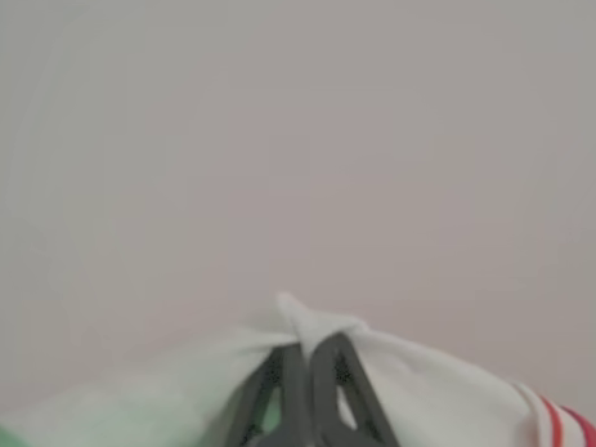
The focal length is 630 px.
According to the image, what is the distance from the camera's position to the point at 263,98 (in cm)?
21.9

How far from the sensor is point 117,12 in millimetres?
197

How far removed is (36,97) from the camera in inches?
7.74

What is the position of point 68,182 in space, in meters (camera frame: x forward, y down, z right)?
(0.209, -0.013, -0.075)

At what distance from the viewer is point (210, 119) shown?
219 mm

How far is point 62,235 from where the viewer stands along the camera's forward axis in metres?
0.213

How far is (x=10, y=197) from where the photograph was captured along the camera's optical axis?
0.666 ft

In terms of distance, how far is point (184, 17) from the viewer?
20.5cm

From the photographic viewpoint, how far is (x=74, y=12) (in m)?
0.193

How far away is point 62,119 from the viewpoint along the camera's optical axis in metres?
0.201
